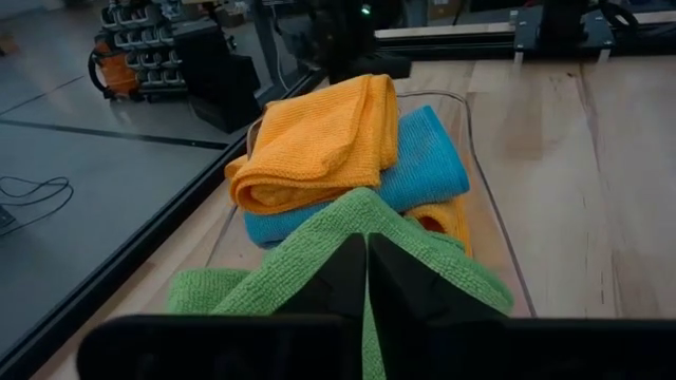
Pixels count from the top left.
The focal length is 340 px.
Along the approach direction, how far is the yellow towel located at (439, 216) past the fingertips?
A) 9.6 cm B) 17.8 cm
A) 9.6 cm
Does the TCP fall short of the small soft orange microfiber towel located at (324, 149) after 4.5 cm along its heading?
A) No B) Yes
B) Yes
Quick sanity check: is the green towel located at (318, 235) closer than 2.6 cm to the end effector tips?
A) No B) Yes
A) No
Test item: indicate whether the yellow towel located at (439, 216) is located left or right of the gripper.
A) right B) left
A) right
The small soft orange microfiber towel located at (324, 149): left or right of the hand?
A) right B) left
B) left
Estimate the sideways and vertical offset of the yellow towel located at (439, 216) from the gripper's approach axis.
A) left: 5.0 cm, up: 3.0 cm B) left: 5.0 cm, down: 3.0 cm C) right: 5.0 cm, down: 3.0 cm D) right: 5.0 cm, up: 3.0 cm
C) right: 5.0 cm, down: 3.0 cm
